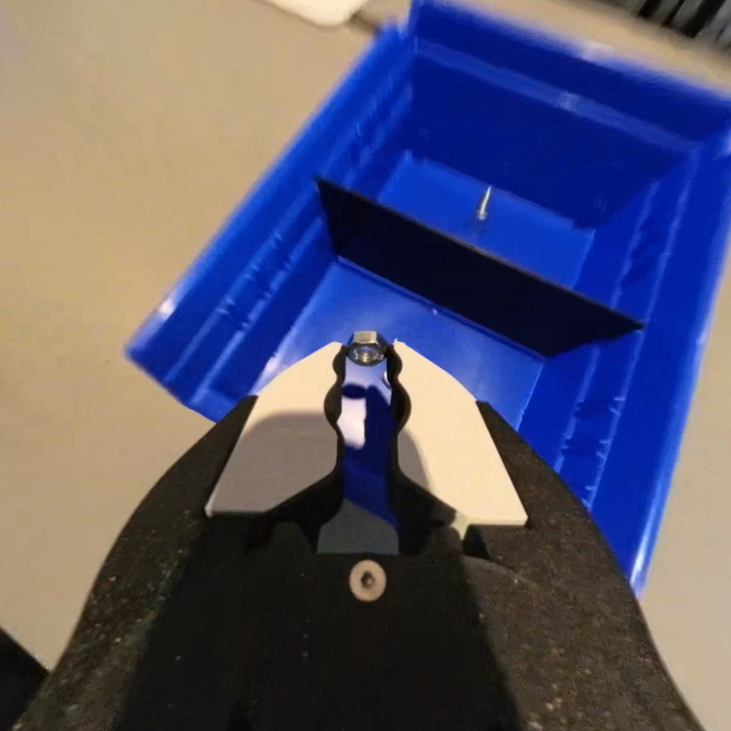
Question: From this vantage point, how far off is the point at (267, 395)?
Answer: 92mm

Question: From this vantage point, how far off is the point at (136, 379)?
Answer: 229mm

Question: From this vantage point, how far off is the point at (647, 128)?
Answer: 196mm

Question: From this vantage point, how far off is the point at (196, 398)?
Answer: 172mm

